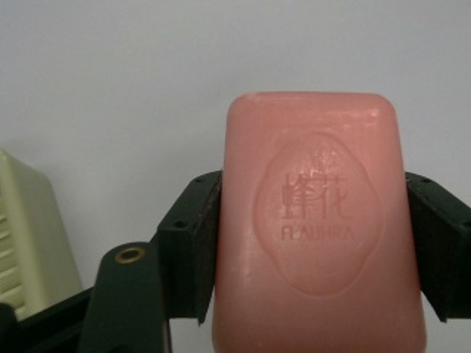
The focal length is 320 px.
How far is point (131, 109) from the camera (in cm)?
20.6
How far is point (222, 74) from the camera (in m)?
0.222
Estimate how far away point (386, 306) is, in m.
0.074
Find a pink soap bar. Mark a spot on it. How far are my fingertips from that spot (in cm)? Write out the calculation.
Where the fingertips would meet: pixel (302, 197), depth ≈ 11.4 cm
Pink soap bar: pixel (317, 290), depth ≈ 7.5 cm
Forward = object depth - fingertip depth = 7.5 - 11.4 = -3.9 cm
Right of the fingertips ≈ 0.0 cm
Down from the fingertips ≈ 1.9 cm
Straight-line distance = √(forward² + right² + down²) = √((-3.9)² + 0.0² + 1.9²) = 4.3 cm
